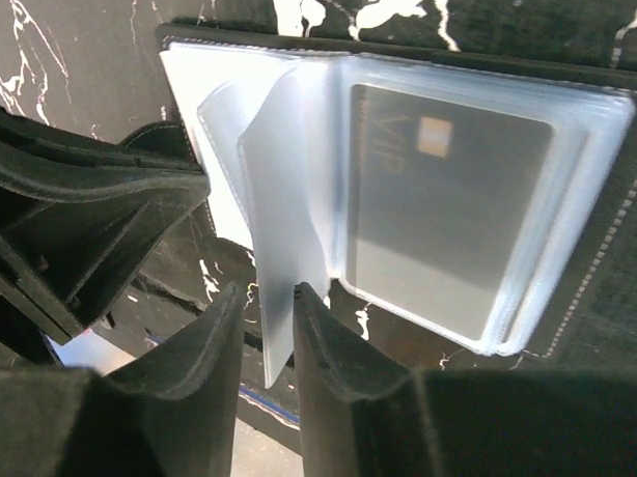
**Would the tool's pointing direction hit within 0.024 metres of the dark card at pixel 444,207?**
no

**What advance is still needed to bring the fingertips level with the dark card at pixel 444,207 in metres? Just the number.**
0.010

